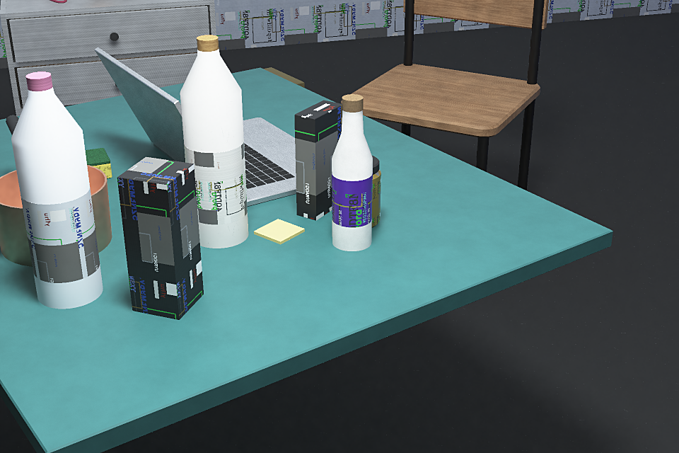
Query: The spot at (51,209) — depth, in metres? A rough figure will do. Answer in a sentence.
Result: I'd estimate 1.2 m.
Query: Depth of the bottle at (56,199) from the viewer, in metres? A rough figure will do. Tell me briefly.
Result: Looks like 1.2 m.
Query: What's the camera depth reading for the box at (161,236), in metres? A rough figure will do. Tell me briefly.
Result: Roughly 1.2 m from the viewpoint.
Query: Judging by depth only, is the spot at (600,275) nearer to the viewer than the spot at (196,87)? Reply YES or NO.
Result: NO
